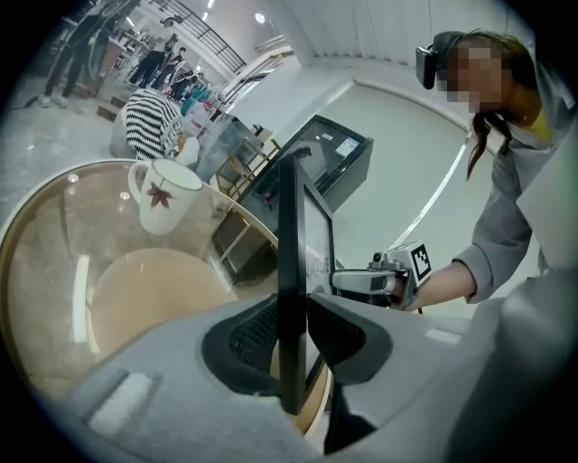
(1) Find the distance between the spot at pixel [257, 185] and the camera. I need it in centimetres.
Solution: 74.5 cm
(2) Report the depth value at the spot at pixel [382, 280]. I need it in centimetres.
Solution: 17.1 cm
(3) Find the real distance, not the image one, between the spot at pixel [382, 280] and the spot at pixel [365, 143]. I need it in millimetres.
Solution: 630 mm
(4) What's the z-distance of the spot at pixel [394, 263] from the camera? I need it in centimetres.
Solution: 19.0 cm
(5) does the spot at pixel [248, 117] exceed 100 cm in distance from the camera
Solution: yes
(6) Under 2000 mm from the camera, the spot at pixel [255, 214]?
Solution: yes
